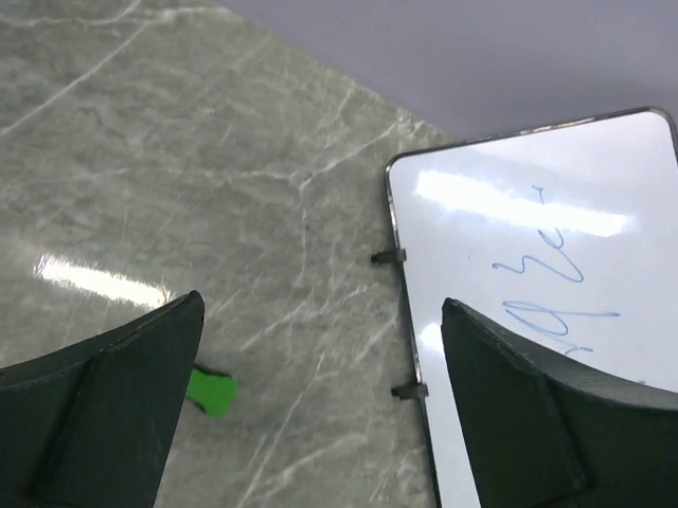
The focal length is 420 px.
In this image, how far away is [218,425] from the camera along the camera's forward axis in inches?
14.96

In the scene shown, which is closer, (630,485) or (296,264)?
(630,485)

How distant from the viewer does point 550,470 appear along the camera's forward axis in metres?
0.078

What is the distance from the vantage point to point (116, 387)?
0.093 m

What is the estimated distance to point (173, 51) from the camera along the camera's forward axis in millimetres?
413

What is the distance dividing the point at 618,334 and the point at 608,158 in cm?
18.3

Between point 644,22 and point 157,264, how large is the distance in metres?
0.479

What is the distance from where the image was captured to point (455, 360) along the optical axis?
135 millimetres

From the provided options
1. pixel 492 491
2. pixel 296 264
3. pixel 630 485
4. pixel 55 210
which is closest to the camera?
pixel 630 485

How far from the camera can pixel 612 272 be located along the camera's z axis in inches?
16.59

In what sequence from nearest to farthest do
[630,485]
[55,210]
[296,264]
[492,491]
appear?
[630,485], [492,491], [55,210], [296,264]

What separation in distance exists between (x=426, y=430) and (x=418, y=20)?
1.390ft

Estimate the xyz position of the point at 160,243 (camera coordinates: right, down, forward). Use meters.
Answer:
(-0.163, -0.012, 0.381)

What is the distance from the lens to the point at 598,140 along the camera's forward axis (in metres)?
0.429

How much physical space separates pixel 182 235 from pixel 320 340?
0.569 feet

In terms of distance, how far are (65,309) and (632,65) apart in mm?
564

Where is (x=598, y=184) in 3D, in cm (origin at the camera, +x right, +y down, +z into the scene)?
(27.1, -7.5, 42.7)

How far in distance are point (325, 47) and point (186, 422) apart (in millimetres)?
420

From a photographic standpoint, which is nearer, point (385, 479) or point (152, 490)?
point (152, 490)

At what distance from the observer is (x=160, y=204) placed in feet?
1.268

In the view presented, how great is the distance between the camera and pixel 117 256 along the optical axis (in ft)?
1.195

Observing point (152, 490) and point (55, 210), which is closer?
point (152, 490)

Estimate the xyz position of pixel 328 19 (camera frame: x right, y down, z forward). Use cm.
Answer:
(-0.9, -25.1, 43.5)
